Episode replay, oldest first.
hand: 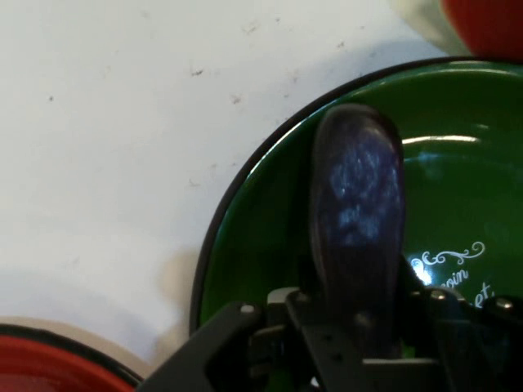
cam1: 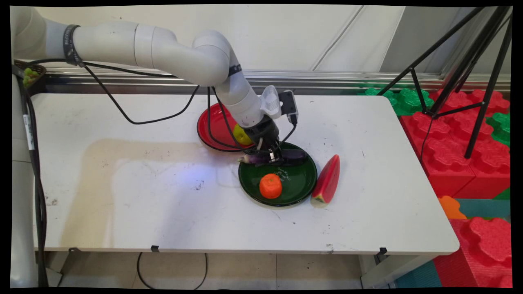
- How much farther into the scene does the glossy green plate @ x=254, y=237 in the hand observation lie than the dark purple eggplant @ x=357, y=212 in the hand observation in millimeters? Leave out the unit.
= 55
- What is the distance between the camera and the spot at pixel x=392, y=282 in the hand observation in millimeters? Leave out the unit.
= 161
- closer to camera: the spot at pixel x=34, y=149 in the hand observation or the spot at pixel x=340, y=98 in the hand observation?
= spot at pixel x=340, y=98 in the hand observation
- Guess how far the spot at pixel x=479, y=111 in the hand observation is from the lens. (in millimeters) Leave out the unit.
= 219
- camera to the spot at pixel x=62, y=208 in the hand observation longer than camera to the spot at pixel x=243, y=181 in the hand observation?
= Yes.
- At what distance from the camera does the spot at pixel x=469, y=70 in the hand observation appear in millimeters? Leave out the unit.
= 207
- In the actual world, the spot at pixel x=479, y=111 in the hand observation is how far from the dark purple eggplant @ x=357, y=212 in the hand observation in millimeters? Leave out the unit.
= 95
